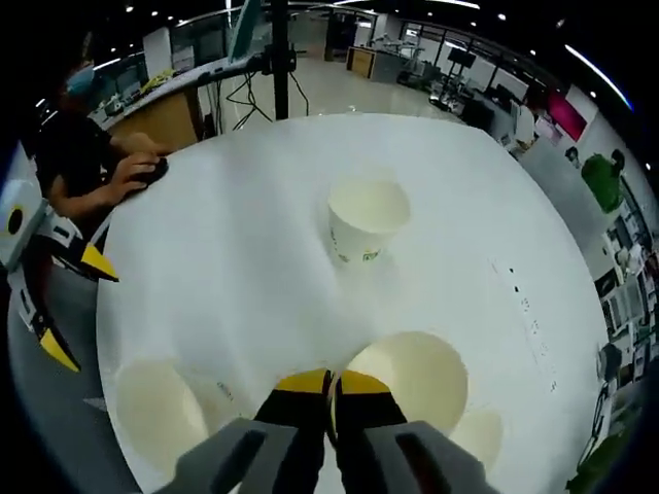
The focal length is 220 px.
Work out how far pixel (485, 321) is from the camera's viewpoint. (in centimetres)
22.0cm
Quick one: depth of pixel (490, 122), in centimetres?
215.9cm
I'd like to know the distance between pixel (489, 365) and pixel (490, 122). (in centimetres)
384.1cm
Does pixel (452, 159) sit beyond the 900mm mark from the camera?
no
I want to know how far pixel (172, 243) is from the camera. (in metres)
0.227m
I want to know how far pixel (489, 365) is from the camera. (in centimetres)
19.2cm
